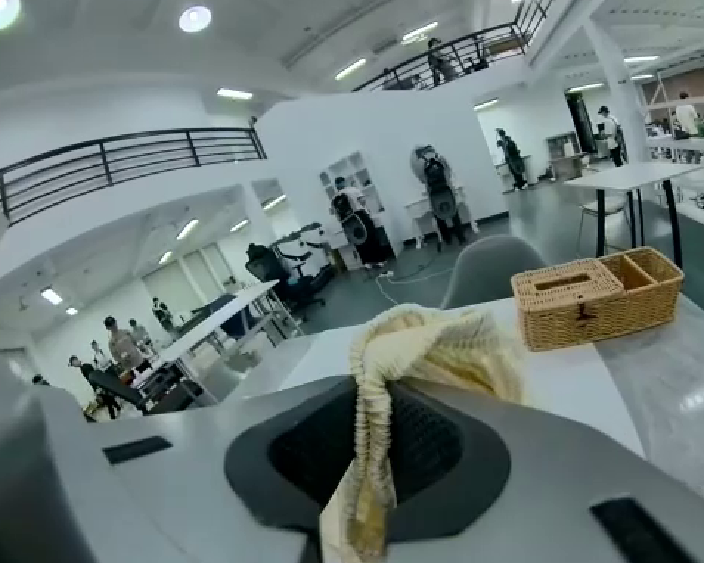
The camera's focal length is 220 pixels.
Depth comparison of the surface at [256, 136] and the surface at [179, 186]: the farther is the surface at [256, 136].
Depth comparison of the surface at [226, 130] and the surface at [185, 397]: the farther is the surface at [226, 130].
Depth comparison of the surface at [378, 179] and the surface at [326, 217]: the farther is the surface at [326, 217].
